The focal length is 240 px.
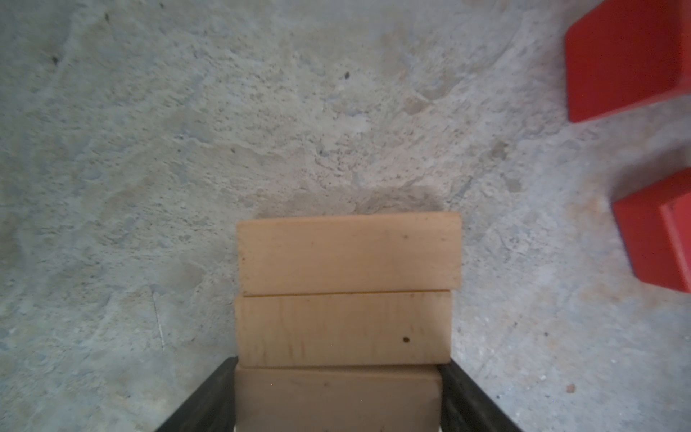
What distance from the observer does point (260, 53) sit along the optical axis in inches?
3.43

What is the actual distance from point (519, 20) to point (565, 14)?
0.015 meters

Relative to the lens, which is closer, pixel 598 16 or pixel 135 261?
pixel 598 16

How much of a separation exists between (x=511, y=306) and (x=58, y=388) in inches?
7.57

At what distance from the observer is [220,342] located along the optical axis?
0.100m

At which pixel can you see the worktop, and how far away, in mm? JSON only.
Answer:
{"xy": [149, 149], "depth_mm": 92}

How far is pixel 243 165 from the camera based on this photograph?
92 mm

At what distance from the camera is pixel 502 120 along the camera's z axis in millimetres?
87

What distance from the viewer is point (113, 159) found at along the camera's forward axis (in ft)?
0.305

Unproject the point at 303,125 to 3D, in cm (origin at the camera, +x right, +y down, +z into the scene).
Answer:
(-1.2, -3.5, 8.9)

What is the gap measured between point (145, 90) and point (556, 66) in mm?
147

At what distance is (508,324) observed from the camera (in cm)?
9.5

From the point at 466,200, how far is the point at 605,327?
72 millimetres

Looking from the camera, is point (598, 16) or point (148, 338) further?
point (148, 338)

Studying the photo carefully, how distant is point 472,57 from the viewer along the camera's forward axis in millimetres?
85

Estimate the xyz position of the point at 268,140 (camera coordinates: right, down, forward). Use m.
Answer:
(-0.025, -0.030, 0.090)

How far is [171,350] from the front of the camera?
0.331 ft
